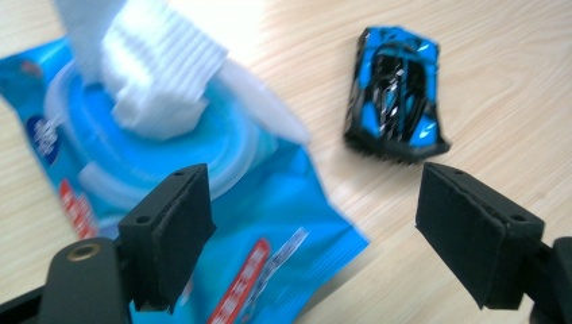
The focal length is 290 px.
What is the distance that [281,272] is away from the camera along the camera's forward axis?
150mm

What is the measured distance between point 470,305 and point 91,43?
24.7cm

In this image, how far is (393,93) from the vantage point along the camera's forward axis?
211 millimetres

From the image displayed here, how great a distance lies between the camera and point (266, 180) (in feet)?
0.507

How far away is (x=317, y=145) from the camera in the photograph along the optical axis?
224 mm

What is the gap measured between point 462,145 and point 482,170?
25 mm

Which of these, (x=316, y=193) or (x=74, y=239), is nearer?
(x=316, y=193)

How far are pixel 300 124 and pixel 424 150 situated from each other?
89mm

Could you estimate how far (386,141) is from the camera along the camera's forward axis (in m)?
0.195

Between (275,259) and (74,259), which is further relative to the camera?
(275,259)

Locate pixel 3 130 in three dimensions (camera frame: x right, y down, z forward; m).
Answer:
(-0.204, -0.023, 0.210)

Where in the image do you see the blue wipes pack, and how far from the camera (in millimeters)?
(270, 230), 149 millimeters

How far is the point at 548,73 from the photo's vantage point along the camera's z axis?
27.9cm

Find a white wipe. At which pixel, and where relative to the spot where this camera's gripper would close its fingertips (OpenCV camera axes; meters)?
[158,81], offset (-0.060, -0.039, 0.002)

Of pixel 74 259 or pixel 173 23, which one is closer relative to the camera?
pixel 74 259

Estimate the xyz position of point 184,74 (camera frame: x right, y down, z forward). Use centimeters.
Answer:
(-4.2, -3.6, 12.1)

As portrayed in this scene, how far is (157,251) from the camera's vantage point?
0.210 feet

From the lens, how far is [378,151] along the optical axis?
0.653 ft

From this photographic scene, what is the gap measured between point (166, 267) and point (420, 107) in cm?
19.8
